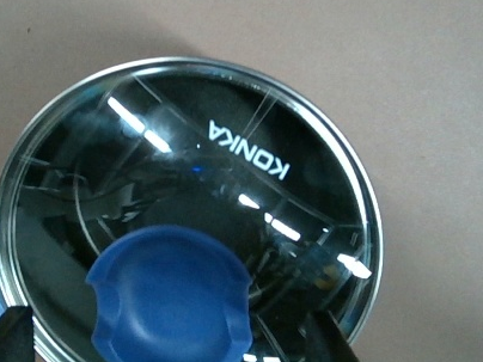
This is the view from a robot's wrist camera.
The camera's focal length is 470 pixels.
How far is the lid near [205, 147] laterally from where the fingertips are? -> right: 1.3 cm
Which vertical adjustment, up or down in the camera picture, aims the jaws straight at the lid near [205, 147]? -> up
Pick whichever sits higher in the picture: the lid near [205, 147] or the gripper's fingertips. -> the lid near [205, 147]
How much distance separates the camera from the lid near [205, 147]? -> 20.5 cm
